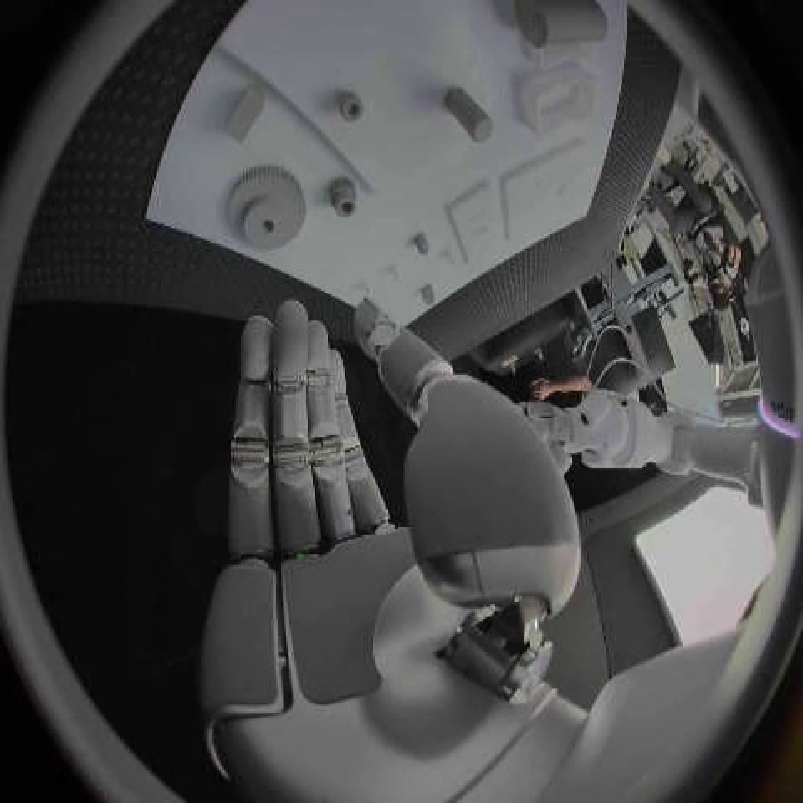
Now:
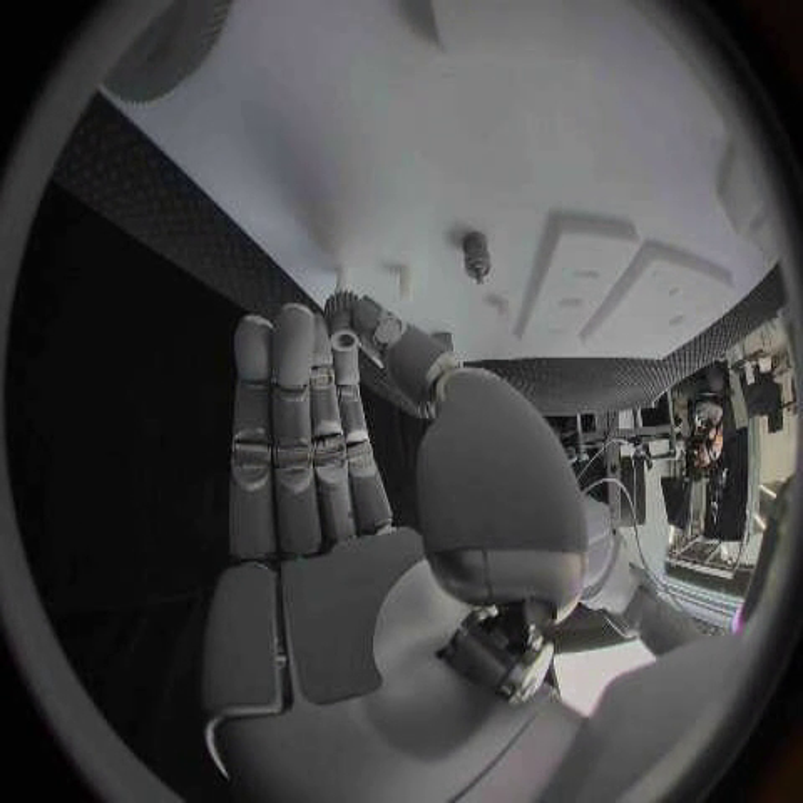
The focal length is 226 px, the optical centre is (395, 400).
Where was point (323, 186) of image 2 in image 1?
[350, 253]
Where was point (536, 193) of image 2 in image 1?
[433, 206]
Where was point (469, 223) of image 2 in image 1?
[413, 233]
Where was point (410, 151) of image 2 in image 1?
[380, 225]
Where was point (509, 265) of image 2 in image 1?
[440, 236]
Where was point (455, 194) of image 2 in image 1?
[402, 227]
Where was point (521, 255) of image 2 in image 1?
[442, 229]
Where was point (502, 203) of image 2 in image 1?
[422, 218]
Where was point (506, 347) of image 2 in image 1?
[466, 273]
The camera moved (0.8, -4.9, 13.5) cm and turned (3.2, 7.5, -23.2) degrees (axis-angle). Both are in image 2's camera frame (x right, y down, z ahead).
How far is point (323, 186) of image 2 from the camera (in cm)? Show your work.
Match in image 1: (350, 253)
Lens distortion: too large to triangulate
Estimated depth ≈ 7.9 cm
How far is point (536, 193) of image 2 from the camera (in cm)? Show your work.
Match in image 1: (433, 206)
Lens distortion: too large to triangulate
Estimated depth ≈ 7.1 cm
